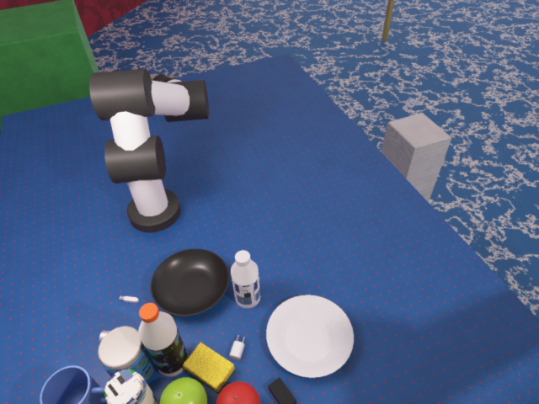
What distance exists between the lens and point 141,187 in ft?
3.21

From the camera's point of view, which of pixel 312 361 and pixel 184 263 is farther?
pixel 184 263

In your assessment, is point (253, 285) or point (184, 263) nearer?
point (253, 285)

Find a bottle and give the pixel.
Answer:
(245,280)

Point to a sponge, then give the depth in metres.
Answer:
(209, 367), 0.785 metres

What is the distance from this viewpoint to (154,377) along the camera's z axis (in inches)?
31.57

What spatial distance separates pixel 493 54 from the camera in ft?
10.48

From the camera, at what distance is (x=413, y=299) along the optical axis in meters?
0.90

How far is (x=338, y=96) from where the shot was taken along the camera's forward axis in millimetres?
2845

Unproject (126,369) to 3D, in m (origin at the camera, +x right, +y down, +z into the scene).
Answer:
(-0.244, 0.287, 0.696)

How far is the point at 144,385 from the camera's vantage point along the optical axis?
69.4 cm

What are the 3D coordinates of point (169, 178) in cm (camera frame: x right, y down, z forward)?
(-29.6, -7.1, 120.6)

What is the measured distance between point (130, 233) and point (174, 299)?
9.79 inches

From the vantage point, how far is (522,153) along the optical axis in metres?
2.36

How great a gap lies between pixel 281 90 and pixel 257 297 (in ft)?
2.94

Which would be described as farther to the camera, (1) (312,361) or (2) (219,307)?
(2) (219,307)

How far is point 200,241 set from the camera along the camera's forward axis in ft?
3.39

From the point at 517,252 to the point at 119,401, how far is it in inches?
72.99

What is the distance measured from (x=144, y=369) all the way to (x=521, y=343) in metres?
0.75
